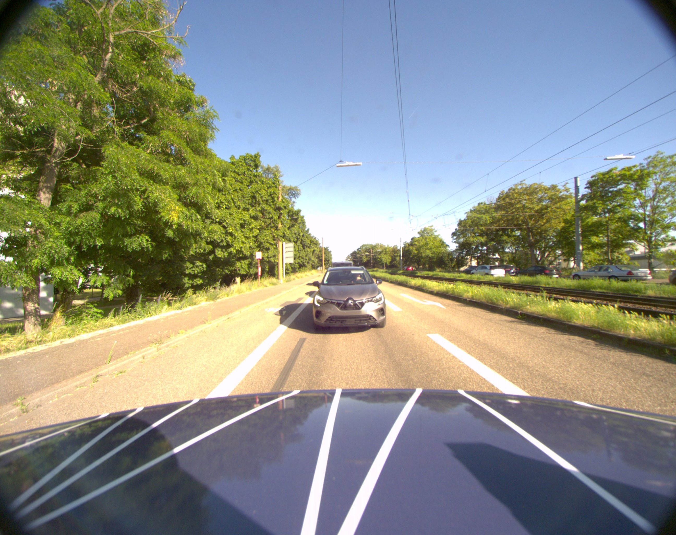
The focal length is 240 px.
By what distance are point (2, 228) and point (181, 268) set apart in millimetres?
5647

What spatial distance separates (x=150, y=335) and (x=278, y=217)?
21.7 meters

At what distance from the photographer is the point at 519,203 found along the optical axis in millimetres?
30602

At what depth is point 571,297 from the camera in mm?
10696

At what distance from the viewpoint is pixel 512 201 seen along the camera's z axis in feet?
101

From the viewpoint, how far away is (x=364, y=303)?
5.19m

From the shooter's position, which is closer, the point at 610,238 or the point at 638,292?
the point at 638,292

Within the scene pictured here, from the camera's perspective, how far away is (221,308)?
10418 millimetres

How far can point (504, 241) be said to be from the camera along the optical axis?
149 ft

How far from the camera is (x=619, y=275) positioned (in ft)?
57.1

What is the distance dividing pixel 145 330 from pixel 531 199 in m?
40.9

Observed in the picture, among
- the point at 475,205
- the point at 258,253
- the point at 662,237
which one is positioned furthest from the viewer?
the point at 475,205

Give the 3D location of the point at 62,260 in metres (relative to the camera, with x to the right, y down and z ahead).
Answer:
(-7.20, -0.24, 6.19)

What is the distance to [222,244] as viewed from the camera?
11.4 m

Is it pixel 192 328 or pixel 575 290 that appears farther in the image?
pixel 575 290

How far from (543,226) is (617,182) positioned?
11.9m

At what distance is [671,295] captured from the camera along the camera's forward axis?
31.4 ft

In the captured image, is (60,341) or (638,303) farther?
(638,303)

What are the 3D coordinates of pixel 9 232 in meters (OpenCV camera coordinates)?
(-6.81, -0.77, 4.90)

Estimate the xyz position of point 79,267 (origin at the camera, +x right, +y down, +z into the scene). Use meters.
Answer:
(-7.46, -0.08, 6.82)

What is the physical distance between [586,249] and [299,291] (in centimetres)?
3581

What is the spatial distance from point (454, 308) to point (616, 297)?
846cm

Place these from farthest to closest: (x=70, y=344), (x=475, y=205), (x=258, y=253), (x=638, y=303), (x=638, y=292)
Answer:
(x=475, y=205)
(x=258, y=253)
(x=638, y=292)
(x=638, y=303)
(x=70, y=344)
